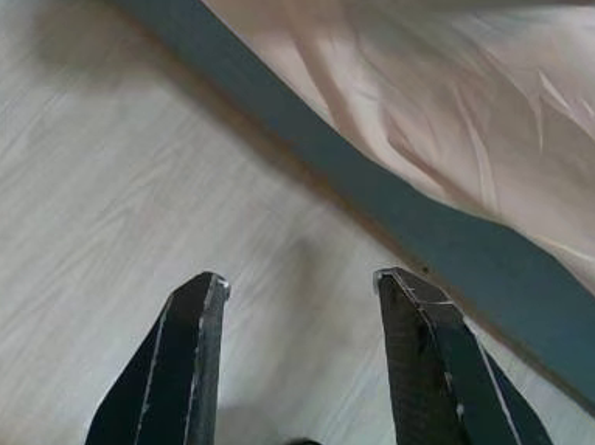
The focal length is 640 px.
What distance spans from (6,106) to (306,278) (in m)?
0.405

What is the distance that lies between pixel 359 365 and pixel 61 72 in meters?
0.502

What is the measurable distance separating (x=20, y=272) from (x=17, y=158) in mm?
129

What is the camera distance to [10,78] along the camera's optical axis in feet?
2.300

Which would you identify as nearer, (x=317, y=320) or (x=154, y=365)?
(x=154, y=365)

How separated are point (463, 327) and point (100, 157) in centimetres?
68.0

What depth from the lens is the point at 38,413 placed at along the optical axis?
2.083 feet

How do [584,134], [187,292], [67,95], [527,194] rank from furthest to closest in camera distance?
1. [67,95]
2. [527,194]
3. [584,134]
4. [187,292]

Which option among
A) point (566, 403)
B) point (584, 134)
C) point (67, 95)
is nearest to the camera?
point (584, 134)

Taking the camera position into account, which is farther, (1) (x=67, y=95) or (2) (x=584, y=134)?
(1) (x=67, y=95)

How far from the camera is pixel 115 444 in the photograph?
7.1cm

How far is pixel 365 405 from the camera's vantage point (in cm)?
76.5

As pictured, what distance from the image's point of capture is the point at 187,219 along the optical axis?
733 mm

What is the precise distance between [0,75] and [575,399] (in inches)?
33.69

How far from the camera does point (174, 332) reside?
0.090m

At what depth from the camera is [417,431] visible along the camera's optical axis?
3.62 inches

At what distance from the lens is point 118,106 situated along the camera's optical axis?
0.737 m

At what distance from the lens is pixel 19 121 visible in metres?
0.692

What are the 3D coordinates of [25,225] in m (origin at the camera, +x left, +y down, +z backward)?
(0.298, 0.003, -0.669)

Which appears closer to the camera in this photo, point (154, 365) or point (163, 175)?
point (154, 365)

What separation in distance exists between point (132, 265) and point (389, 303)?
62.2 cm

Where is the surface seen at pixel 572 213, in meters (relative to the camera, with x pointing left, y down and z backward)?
(-0.225, -0.009, -0.533)

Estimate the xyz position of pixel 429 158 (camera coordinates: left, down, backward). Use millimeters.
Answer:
(-115, -57, -562)
